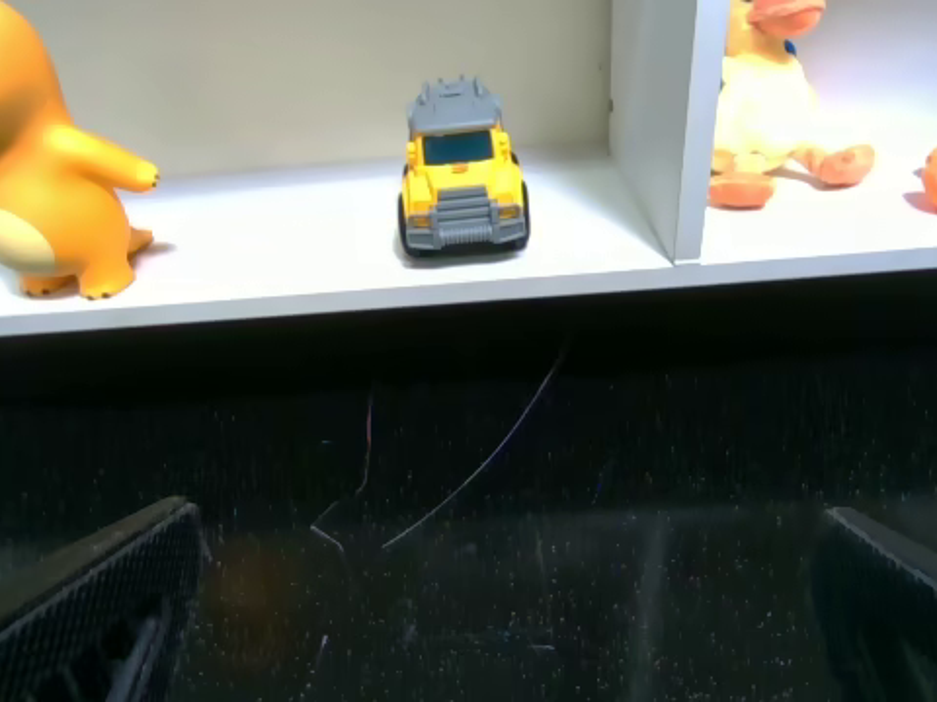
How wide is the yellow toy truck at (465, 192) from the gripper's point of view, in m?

about 0.050 m

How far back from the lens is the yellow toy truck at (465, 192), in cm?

about 26.6 cm

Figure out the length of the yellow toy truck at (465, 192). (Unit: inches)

about 2.9 in

